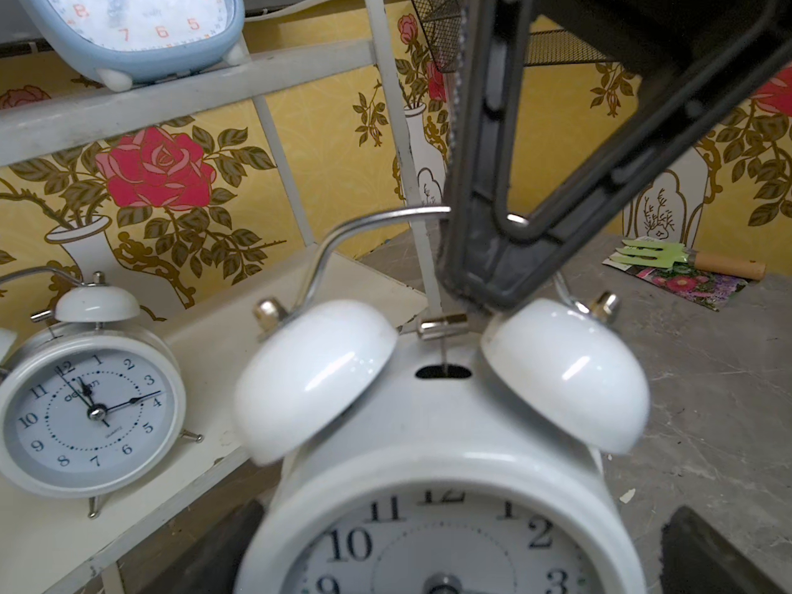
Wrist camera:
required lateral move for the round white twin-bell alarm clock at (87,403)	left
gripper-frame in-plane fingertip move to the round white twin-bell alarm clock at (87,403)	left 18.1 cm / down 5.1 cm
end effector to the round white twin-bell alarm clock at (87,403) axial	9.8 cm
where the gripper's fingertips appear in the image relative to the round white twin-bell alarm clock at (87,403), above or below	below
